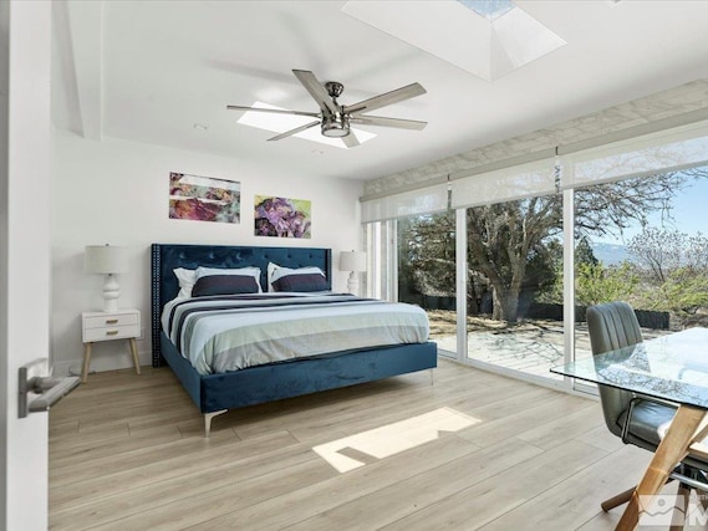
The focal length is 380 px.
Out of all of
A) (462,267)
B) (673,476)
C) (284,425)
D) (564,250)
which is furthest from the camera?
(462,267)

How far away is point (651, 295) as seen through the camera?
292cm

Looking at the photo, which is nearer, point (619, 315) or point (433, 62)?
point (619, 315)

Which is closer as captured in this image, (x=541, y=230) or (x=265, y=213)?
(x=541, y=230)

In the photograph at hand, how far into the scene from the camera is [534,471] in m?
2.02

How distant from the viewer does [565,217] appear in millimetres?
3357

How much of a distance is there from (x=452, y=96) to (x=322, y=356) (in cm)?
221

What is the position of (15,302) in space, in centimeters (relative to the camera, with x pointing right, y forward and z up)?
(-48, 57, -5)

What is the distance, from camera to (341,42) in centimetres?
224

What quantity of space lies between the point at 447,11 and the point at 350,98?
0.96m

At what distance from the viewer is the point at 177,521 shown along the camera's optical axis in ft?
5.55

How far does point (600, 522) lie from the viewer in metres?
1.63

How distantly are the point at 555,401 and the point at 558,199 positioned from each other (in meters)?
1.79

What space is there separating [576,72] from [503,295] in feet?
7.37

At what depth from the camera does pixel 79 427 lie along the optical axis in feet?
8.65

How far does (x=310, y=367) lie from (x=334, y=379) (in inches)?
9.2

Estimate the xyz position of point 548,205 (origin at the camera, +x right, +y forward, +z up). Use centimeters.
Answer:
(186, 357, 57)

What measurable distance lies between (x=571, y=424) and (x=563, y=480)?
785mm

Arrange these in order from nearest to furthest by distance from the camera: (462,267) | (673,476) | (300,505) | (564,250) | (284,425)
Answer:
(673,476), (300,505), (284,425), (564,250), (462,267)

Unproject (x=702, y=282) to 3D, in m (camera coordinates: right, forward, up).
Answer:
(2.50, 2.64, -0.13)

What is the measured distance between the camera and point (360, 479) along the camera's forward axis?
1993 millimetres

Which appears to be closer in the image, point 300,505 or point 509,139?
point 300,505

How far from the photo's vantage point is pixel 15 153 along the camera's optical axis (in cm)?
57
